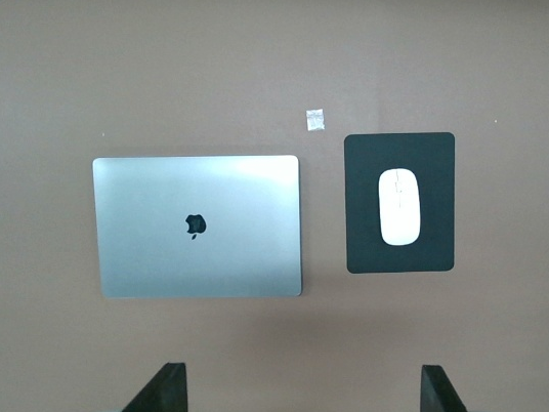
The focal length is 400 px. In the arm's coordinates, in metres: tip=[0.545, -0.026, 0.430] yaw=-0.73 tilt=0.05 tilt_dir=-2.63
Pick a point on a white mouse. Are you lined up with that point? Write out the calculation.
White mouse: pixel (398, 183)
Spot straight below the gripper: (327, 227)
Gap right in the image: about 0.106 m
Gap up in the image: about 0.063 m
Image right, in the arm's axes = (cos(yaw), sin(yaw)) = (cos(-0.73), sin(-0.73)) = (0.745, -0.667)
Image up, in the arm's axes = (-sin(yaw), cos(yaw)) = (0.667, 0.745)
Move = gap right * image right + gap up * image up = 0.106 * (0.745, -0.667) + 0.063 * (0.667, 0.745) = (0.121, -0.024) m
Goal = tip + move = (0.545, -0.026) + (0.121, -0.024) = (0.666, -0.050) m
Length of the move = sqrt(0.121^2 + (-0.024)^2) = 0.123 m
Lined up (within 0.02 m)? 0.123 >= 0.02, so no
